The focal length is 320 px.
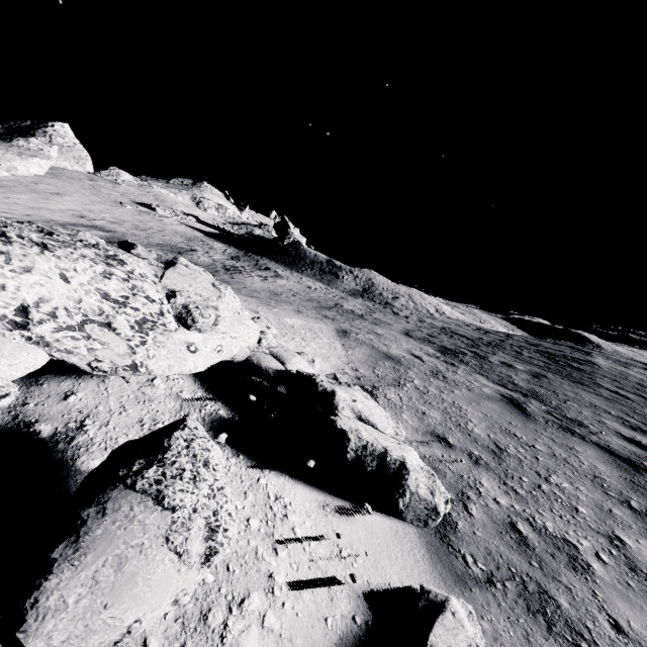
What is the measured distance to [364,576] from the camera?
2.00 m

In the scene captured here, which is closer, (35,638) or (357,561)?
(35,638)

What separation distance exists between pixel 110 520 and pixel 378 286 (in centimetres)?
2979

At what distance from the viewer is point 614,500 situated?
146 inches

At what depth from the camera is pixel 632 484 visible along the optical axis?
4.17 metres

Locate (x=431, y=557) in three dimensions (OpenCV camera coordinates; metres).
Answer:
(0.81, 1.76, 2.43)

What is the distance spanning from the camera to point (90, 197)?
94.9ft

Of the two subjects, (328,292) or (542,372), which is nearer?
(542,372)

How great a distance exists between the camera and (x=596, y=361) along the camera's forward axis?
13.1 meters

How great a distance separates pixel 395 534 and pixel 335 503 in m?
0.52

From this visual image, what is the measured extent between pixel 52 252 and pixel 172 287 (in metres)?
1.00

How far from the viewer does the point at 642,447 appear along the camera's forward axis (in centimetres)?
545

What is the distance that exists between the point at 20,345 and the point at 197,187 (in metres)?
61.9

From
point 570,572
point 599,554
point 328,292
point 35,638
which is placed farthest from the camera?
point 328,292

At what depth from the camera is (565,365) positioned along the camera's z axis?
11492mm

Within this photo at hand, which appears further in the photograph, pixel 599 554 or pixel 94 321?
pixel 599 554

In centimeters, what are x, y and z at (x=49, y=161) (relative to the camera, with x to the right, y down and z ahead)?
(-2649, -1566, 3122)

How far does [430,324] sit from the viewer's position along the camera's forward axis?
720 inches

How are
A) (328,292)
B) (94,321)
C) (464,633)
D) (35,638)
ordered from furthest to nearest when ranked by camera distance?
1. (328,292)
2. (94,321)
3. (464,633)
4. (35,638)

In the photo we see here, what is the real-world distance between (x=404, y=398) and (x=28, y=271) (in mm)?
4739

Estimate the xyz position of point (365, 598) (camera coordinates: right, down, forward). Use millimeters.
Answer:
(243, 1593, 1871)

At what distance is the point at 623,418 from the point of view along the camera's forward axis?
679 centimetres

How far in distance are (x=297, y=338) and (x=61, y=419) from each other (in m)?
4.24
